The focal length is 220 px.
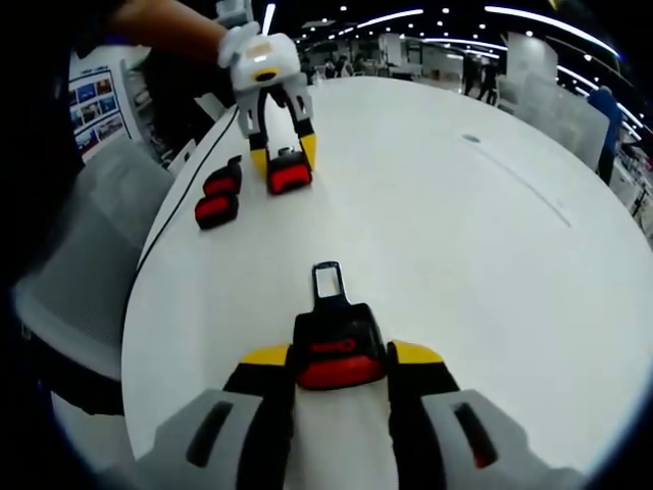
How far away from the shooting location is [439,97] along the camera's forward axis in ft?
2.05

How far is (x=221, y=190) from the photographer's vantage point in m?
0.24

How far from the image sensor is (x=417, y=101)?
546 mm

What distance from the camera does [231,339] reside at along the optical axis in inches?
5.51

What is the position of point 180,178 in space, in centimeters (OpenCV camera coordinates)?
(-34.6, -16.4, 37.4)

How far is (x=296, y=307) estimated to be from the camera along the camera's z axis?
0.501 feet

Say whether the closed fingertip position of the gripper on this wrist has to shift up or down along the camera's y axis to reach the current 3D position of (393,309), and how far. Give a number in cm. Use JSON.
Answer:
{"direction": "up", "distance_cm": 2.1}

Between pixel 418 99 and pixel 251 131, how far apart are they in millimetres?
650

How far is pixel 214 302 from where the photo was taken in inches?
6.39

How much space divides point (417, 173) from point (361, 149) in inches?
4.08

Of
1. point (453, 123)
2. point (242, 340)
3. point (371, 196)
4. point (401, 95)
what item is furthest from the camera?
point (401, 95)

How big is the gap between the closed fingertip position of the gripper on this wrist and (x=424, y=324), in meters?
0.06

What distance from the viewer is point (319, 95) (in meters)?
0.74

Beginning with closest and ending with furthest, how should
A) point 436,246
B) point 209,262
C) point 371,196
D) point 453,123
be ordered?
point 436,246 < point 209,262 < point 371,196 < point 453,123

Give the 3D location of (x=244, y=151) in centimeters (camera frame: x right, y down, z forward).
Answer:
(-18.4, -20.4, 38.2)

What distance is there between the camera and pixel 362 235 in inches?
7.48

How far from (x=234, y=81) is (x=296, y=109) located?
3.50 inches

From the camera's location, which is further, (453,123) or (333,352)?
(453,123)

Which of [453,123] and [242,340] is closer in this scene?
[242,340]

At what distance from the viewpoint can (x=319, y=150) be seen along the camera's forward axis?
320mm

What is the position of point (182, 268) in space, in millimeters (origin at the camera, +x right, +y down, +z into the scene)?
(-166, 20, 194)

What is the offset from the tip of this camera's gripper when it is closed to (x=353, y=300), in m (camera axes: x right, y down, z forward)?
(0.010, -0.026, 0.026)

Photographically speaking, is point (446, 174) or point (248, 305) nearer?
point (248, 305)

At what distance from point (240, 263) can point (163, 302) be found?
0.329 ft

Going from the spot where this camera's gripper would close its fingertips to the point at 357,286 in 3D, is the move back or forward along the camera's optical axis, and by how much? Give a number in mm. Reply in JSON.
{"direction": "forward", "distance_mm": 33}

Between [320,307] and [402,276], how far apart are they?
0.07 m

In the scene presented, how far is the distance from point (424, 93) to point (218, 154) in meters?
0.84
